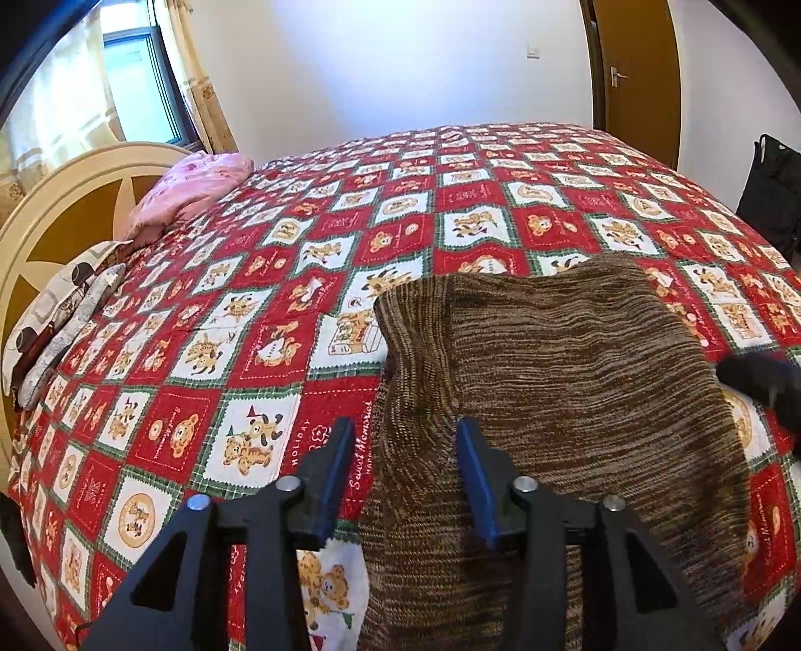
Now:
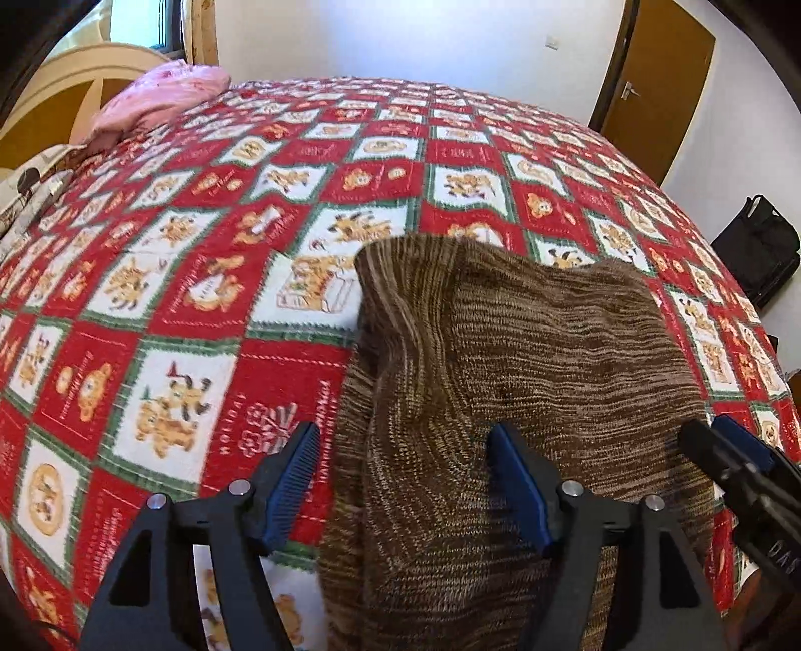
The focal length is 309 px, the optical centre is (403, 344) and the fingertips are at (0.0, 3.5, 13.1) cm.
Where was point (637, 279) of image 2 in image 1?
[626, 265]
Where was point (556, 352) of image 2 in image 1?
[542, 344]
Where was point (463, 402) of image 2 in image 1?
[456, 390]
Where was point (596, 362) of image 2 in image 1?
[583, 347]
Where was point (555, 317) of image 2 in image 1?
[541, 317]
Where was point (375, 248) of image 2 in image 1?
[384, 296]
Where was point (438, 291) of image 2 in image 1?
[438, 318]
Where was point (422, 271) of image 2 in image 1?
[423, 306]
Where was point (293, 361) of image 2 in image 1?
[344, 391]
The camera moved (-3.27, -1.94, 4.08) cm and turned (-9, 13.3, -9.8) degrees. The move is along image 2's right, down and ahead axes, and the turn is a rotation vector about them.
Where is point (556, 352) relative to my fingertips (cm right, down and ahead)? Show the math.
Match in image 1: (542, 344)
Lens distortion: small
Corrected for the turn = (542, 344) rotated by (9, -13.3, 9.8) degrees = (466, 313)
Shift in x = 466 - 556 = -90 px
Pixels from centre = 466 - 403 = 63 px
Depth = (focal length * move right - pixels from centre * move ahead) / shift = (309 * (-3.27) - 63 * 4.08) / (-90) = (-1010.43 - 257.04) / (-90) = -1267.47 / (-90) = 14.1 cm
Right of the camera ~ 7.6 cm
Down from the camera ~ 0.4 cm
From the fingertips = (right, down, depth) - fingertips = (7.6, 0.4, 14.1) - (0.0, 3.5, 13.1) = (7.6, -3.1, 1.0) cm
Between the fingers? no
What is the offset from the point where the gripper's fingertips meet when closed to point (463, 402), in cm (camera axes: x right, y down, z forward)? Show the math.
Match in image 1: (456, 390)
Lens distortion: small
Corrected for the turn = (456, 390) rotated by (9, -13.3, 9.8) degrees = (379, 343)
Shift in x = 379 - 463 = -84 px
Pixels from centre = 379 - 403 = -24 px
Depth = (focal length * move right - pixels from centre * move ahead) / shift = (309 * (-3.27) - (-24) * 4.08) / (-84) = (-1010.43 - (-97.92)) / (-84) = -912.51 / (-84) = 10.9 cm
Right of the camera = (x - centre x) * depth / focal length = (463 - 403) * 10.9 / 309 = 2.1 cm
Down from the camera = (y - centre y) * depth / focal length = (402 - 344) * 10.9 / 309 = 2.0 cm
From the fingertips = (right, down, depth) - fingertips = (2.1, 2.0, 10.9) - (0.0, 3.5, 13.1) = (2.1, -1.5, -2.2) cm
Between the fingers? no
